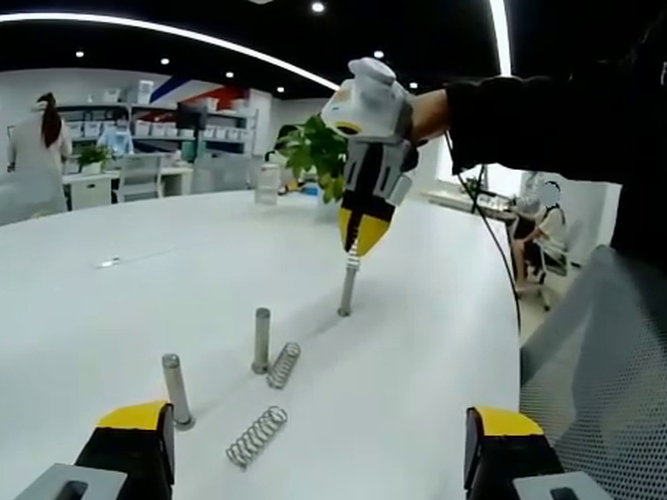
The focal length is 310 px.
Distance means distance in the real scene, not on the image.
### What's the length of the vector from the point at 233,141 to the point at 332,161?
597.9 centimeters.

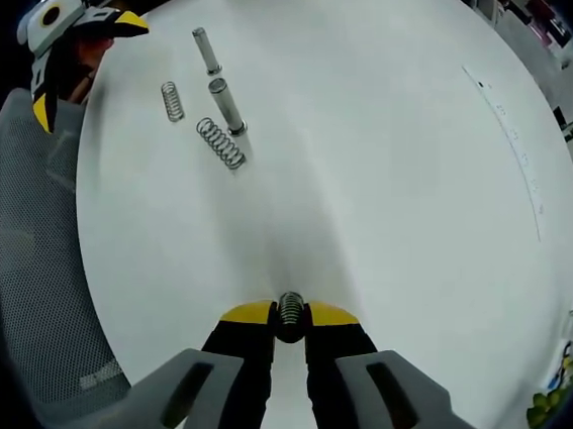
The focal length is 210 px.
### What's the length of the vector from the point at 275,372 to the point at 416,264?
14.2 centimeters.

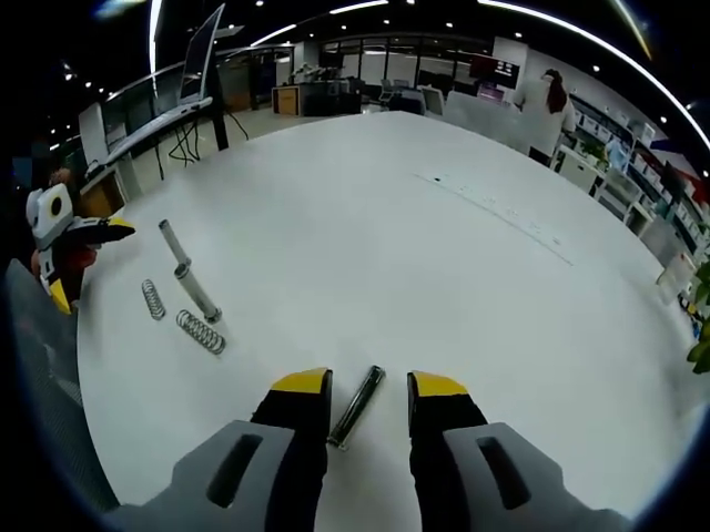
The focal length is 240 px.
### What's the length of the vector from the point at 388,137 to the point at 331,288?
47.5 centimeters.

